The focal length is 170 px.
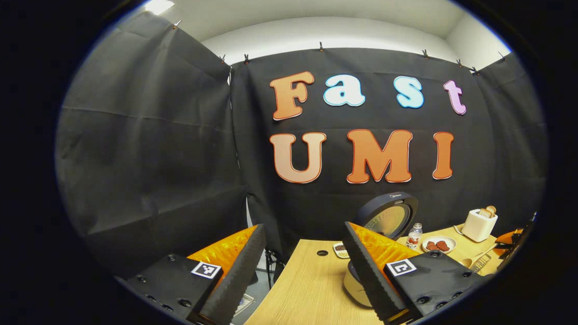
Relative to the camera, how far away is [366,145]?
30.83 inches

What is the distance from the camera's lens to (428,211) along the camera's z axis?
67.2 centimetres

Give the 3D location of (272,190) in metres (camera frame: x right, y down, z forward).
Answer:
(-0.106, 0.204, 1.034)

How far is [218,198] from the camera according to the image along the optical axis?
2.565 feet

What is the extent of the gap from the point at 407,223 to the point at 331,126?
650 millimetres

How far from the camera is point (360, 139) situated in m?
0.791

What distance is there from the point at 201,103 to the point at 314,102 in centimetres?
62.2

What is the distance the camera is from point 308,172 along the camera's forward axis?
0.910 m

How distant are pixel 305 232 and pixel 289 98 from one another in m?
0.949

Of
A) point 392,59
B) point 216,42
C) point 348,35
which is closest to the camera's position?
point 392,59

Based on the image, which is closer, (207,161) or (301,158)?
(207,161)

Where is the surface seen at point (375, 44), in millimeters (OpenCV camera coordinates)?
(578, -914, 728)

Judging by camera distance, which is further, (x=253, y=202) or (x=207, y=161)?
(x=253, y=202)

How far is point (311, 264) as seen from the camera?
617 mm

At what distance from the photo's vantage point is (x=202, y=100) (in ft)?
2.381

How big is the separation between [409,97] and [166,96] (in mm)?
1218

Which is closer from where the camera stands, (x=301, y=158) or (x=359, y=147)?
(x=359, y=147)

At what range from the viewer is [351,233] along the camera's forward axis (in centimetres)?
12.4

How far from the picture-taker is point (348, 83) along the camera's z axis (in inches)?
31.37

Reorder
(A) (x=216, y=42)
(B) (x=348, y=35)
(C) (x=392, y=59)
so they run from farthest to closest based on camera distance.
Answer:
1. (A) (x=216, y=42)
2. (B) (x=348, y=35)
3. (C) (x=392, y=59)

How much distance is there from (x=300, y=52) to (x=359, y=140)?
772 millimetres

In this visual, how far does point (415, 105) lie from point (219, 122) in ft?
3.736

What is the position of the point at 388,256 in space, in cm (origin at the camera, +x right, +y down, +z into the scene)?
(6.4, 7.2, 7.8)
